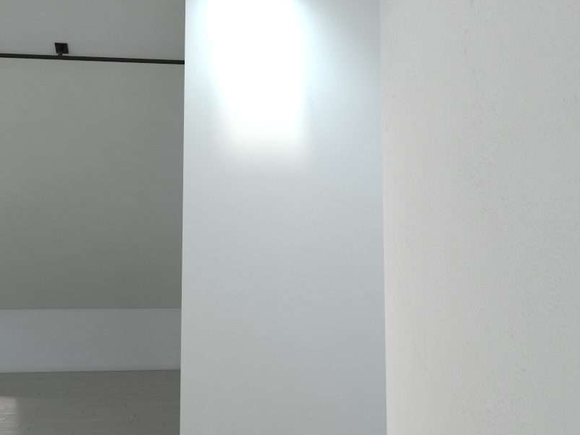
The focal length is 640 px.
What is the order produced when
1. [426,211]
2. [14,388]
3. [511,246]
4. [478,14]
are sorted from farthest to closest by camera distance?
[14,388] → [426,211] → [478,14] → [511,246]

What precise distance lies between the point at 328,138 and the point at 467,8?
3521 mm

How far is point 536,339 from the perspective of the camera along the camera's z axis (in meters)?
1.16

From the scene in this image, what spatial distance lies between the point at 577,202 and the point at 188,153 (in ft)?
13.0

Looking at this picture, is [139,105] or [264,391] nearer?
[264,391]

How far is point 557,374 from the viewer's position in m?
1.10

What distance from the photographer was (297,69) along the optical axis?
4973 millimetres

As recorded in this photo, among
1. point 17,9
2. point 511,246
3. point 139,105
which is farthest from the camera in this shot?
point 139,105

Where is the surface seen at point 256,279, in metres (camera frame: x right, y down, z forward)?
(-0.25, 0.46, 4.80)

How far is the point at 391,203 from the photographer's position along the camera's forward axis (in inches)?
78.2

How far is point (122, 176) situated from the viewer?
7.47m

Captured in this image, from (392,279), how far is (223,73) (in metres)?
3.29

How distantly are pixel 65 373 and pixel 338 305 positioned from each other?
579 cm

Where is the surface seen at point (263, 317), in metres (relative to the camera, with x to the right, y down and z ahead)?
(-0.20, 0.74, 4.78)

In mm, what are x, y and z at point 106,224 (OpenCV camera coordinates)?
(-2339, 92, 8082)

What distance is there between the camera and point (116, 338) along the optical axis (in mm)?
9494

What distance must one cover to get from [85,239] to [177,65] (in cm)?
304

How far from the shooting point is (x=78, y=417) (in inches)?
256

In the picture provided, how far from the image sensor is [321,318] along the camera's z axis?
191 inches

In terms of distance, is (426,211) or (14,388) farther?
(14,388)

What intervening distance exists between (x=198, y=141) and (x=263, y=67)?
0.77 metres

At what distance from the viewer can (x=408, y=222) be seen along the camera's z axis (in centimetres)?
183
